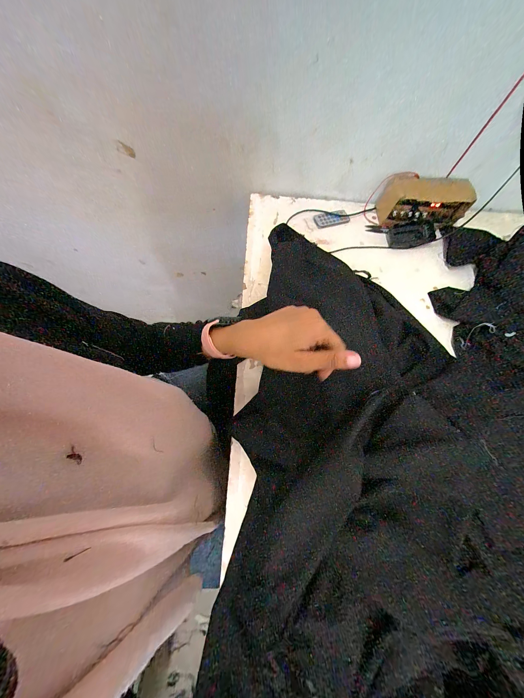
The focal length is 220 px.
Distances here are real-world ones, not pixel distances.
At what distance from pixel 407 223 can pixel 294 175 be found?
280mm

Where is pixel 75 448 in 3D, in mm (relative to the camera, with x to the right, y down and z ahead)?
(-120, 64, 144)

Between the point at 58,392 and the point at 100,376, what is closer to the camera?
the point at 58,392

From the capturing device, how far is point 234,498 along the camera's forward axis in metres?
0.325

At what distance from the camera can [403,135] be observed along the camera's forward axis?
45.0 centimetres

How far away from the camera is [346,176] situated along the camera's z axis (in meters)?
0.513

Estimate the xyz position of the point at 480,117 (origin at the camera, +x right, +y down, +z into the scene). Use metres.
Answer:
(0.399, -0.423, 0.408)

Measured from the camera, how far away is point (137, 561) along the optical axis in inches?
6.41

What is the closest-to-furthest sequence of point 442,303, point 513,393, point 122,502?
point 122,502 < point 513,393 < point 442,303

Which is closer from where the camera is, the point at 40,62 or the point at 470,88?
the point at 40,62

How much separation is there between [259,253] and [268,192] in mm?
165

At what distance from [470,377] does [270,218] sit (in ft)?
1.709

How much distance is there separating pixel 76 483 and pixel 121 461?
0.027m

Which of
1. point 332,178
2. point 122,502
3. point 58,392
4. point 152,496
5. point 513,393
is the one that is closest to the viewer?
point 58,392

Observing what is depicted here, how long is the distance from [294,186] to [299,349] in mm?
479

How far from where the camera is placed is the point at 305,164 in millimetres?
460

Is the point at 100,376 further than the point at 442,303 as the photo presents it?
No

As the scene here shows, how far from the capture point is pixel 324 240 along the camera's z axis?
499 mm

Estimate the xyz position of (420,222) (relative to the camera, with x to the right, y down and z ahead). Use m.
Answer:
(0.363, -0.289, 0.509)

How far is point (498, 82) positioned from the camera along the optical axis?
0.368 meters

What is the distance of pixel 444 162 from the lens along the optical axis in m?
0.478

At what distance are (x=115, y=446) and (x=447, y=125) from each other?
73.4cm

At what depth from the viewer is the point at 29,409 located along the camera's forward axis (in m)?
0.127
